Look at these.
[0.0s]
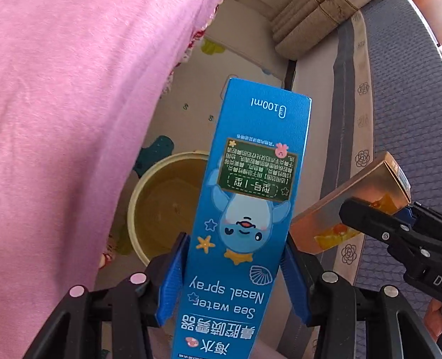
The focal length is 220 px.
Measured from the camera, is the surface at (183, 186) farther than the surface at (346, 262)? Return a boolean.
True
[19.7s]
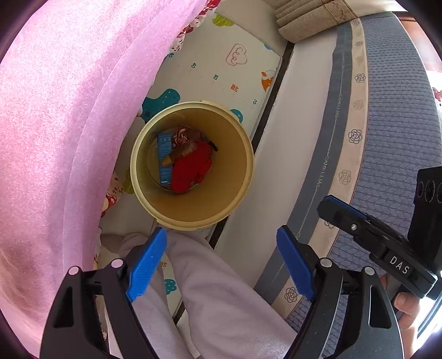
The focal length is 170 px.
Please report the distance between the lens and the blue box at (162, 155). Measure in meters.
0.524 metres.
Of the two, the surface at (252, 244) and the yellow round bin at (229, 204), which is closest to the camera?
The yellow round bin at (229, 204).
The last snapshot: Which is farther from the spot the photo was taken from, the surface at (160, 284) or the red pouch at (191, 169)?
The red pouch at (191, 169).
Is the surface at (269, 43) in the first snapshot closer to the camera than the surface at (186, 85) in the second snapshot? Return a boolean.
False
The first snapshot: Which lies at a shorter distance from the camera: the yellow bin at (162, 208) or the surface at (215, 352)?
The surface at (215, 352).
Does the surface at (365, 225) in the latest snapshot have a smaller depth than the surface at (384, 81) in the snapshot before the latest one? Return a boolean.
True
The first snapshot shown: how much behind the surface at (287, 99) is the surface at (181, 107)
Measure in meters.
0.631 metres.
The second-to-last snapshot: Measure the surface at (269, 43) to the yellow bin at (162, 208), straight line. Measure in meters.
0.926 metres.
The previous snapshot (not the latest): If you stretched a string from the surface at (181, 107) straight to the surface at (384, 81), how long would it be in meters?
0.635 metres.
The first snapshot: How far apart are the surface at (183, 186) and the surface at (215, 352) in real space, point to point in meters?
0.603 metres.
